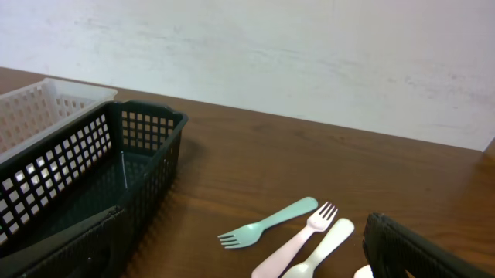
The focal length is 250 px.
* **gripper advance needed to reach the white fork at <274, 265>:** 0.119 meters
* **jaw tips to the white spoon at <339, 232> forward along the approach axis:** 0.172 meters
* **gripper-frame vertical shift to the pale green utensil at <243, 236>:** 0.161 meters down
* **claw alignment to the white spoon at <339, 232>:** 0.121 meters right, then 0.175 meters down
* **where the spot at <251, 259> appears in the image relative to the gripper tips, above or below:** below
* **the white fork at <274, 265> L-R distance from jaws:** 0.031 meters right
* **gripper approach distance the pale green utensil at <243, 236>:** 0.152 meters
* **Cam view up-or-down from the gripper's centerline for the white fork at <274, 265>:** down
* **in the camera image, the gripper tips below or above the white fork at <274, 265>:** above
